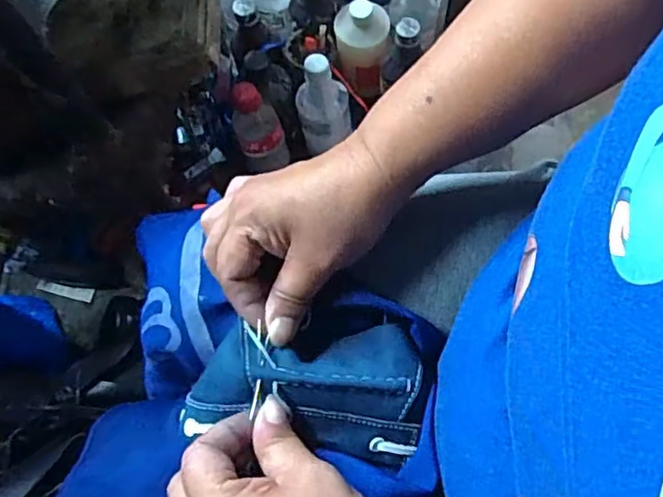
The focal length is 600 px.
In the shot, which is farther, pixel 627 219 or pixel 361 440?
pixel 361 440

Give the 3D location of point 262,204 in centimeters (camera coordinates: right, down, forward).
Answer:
(-3.6, -2.3, 31.6)

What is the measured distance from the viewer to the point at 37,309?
2.690 ft

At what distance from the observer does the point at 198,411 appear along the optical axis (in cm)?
33.1

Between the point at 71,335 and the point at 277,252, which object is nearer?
the point at 277,252

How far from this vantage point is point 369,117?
32.5cm

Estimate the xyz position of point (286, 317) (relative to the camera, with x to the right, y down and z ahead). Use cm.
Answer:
(-2.5, 3.8, 33.4)

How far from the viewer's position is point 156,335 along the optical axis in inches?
16.03

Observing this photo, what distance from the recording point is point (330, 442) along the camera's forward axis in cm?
33.0

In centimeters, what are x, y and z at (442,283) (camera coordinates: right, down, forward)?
(6.6, 2.1, 35.1)

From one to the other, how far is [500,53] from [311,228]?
12.8cm

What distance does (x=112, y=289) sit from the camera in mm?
832

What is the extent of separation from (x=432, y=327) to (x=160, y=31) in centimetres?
37.9

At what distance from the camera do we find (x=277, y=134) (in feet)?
2.547

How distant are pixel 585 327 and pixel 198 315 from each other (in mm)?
253

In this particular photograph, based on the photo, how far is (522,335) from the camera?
0.764ft

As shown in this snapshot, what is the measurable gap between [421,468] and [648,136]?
0.698 ft

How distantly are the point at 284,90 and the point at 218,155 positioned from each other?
0.124m

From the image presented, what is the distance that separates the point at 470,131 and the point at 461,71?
3.0cm

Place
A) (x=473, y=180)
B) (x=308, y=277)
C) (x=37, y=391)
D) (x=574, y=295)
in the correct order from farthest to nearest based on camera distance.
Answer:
(x=37, y=391)
(x=473, y=180)
(x=308, y=277)
(x=574, y=295)

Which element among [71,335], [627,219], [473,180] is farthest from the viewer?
[71,335]

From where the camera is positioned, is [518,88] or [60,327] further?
[60,327]

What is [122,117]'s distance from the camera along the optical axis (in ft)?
1.923
